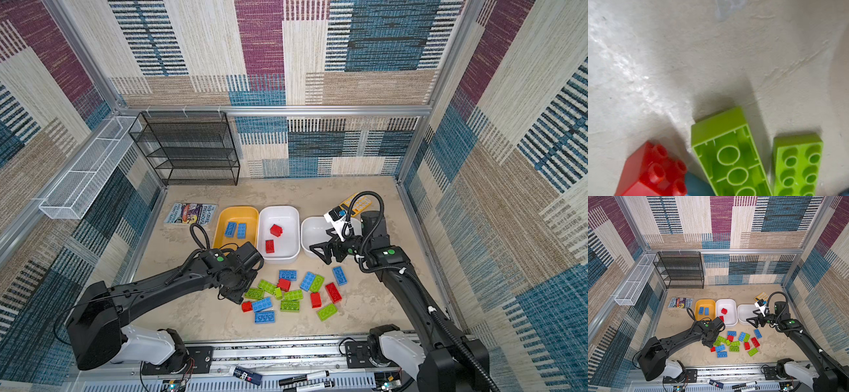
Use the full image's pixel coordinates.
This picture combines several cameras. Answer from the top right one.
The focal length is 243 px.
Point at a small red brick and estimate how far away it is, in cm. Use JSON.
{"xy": [650, 181], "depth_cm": 12.6}
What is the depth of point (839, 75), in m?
0.151
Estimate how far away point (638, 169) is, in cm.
12.6
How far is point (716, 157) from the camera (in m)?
0.142
